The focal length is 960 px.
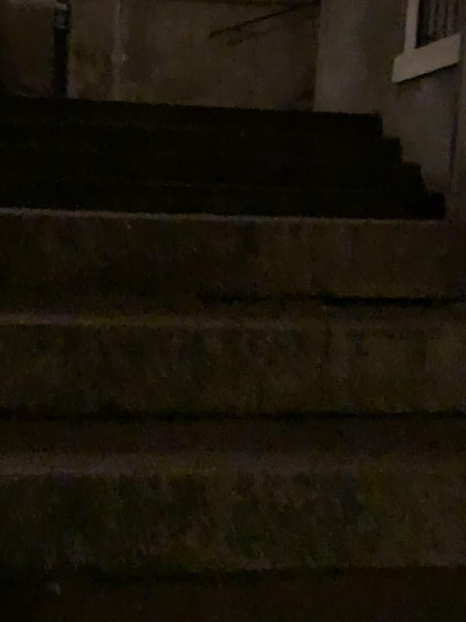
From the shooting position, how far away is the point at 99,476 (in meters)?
1.36

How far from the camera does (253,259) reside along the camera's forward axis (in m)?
2.03

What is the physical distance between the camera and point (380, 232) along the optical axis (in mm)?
2151

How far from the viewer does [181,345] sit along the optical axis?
167 cm

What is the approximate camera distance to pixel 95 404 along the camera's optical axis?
164cm

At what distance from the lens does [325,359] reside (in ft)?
5.65

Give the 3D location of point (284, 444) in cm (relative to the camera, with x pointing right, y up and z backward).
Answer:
(8, -22, -155)

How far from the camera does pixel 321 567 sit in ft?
4.68

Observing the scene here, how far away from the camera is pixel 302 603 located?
1333mm

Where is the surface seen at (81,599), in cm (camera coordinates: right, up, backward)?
(-21, -40, -131)

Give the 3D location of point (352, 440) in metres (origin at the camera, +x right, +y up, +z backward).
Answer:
(0.20, -0.21, -1.59)

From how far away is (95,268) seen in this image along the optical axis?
1930 millimetres
